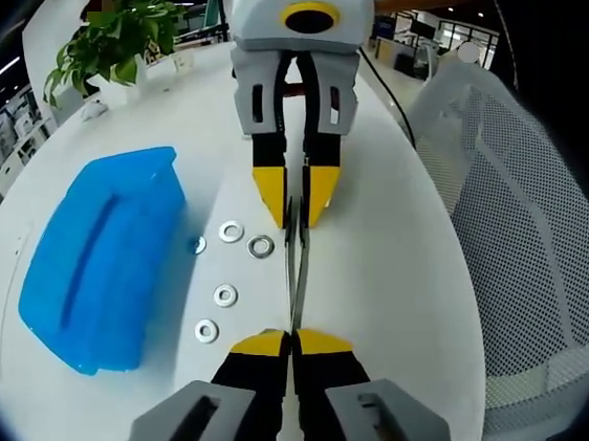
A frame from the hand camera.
The spot at pixel column 292, row 164 is how far from the camera? 21.6 cm
Work out whether the spot at pixel column 161, row 327 or the spot at pixel column 300, row 235 is the more distant one. the spot at pixel column 300, row 235
How far apart are the spot at pixel column 431, row 232 and the spot at pixel column 300, row 235 in real space, point to point? 11.8 cm
The spot at pixel column 405, row 188 to the spot at pixel column 161, row 327, how far? 24.2 cm
Depth to the spot at pixel column 291, row 107, please. 30.7 cm
Please determine how far apart the spot at pixel column 292, row 164 and the spot at pixel column 312, row 180 are. 7.7 cm
Which has the larger depth value, the spot at pixel column 312, row 180 or the spot at pixel column 431, row 232? the spot at pixel column 431, row 232
How far away from the viewer does the spot at pixel column 405, row 188 sit? 20.3 cm
